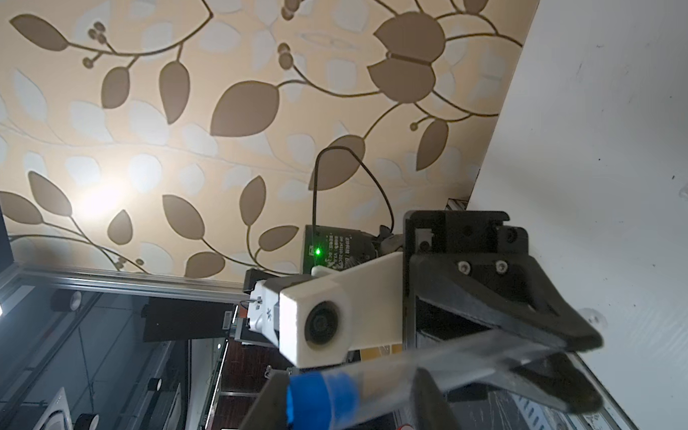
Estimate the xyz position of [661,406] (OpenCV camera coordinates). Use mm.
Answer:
(295, 166, 325)

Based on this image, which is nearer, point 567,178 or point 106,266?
point 567,178

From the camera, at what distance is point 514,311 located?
139mm

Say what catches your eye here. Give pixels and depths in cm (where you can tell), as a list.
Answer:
- clear test tube (452,358)
- blue stopper (321,404): 9.6 cm

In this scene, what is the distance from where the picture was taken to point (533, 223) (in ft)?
1.66

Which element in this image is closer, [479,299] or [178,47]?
[479,299]

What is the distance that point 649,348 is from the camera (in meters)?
0.34

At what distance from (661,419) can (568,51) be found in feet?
1.36

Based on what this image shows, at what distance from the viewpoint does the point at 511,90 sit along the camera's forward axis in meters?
0.58

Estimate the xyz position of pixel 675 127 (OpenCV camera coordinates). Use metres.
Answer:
(0.320, -0.080, 0.325)

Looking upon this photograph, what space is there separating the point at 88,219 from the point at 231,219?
0.29 meters

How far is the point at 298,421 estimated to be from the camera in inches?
3.63

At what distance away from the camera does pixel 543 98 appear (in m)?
0.51

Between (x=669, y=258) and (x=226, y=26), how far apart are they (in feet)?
2.16

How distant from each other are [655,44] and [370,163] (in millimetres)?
453

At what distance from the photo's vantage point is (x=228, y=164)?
677mm

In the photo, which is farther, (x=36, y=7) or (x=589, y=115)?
(x=36, y=7)

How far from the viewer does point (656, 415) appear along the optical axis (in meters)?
0.33
